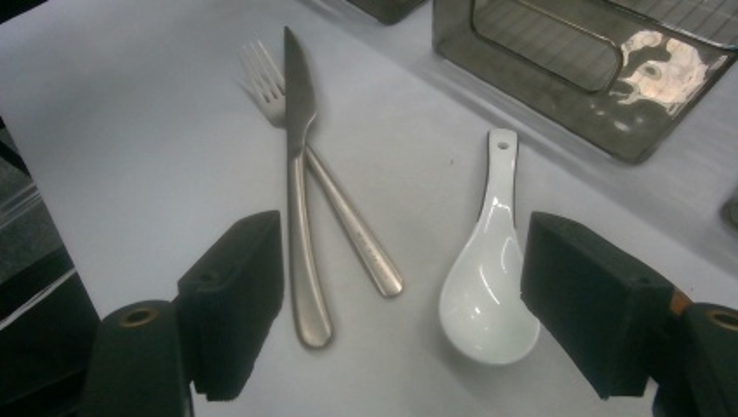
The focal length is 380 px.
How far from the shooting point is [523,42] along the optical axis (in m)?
0.20

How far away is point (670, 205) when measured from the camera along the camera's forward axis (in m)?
0.19

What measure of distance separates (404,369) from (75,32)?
389 mm

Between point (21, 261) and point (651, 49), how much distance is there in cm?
139.1

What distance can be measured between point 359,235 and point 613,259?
139 mm

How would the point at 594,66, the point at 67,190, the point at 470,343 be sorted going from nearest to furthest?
the point at 470,343 < the point at 594,66 < the point at 67,190

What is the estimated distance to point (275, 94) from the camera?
261mm

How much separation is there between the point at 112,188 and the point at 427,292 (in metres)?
0.21

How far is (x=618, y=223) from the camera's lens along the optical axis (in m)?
0.19

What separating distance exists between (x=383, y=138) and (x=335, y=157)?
3.2 centimetres

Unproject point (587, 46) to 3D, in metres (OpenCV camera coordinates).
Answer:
(0.101, -0.075, 0.173)

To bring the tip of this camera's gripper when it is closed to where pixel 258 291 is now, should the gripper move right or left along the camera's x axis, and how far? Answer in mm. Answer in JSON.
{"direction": "left", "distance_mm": 32}

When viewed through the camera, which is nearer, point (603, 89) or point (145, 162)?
point (603, 89)

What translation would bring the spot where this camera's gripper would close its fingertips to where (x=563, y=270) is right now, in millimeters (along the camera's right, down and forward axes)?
(34, 7, -29)

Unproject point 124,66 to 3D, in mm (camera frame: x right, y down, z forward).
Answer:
(-195, -113, 300)

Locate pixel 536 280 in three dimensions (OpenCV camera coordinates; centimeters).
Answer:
(4.1, 1.8, 9.3)

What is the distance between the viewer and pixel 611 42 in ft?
0.54

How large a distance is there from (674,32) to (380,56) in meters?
0.17

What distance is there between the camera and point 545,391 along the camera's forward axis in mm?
159

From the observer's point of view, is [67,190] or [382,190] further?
[67,190]

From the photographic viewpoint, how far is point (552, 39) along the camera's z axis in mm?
184

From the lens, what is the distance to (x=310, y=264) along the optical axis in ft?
0.64

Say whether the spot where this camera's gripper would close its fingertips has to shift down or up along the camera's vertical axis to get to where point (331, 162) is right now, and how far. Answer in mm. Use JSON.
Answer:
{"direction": "up", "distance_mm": 35}

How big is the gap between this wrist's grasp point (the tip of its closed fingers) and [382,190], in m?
0.10

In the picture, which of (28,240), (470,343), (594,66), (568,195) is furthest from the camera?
(28,240)

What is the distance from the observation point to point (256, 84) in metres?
0.27
